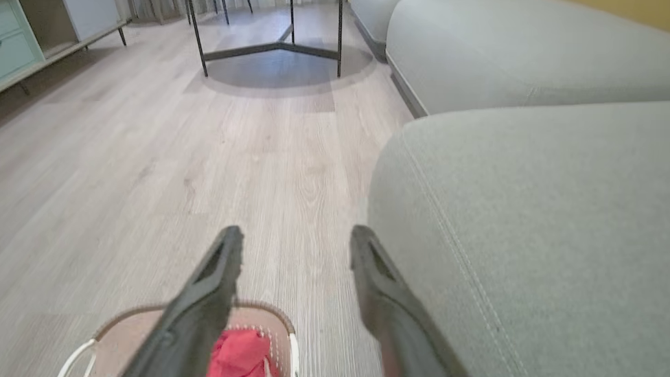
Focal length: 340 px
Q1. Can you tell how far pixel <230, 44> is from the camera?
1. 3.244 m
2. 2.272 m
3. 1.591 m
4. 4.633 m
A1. 2.

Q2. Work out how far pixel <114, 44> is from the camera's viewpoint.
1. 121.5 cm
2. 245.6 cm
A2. 2.

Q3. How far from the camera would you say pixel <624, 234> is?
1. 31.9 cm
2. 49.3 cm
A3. 1.

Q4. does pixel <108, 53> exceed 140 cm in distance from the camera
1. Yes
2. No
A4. 1.

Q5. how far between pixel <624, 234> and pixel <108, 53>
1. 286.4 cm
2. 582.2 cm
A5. 1.

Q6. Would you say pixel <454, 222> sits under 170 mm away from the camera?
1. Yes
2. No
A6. 2.

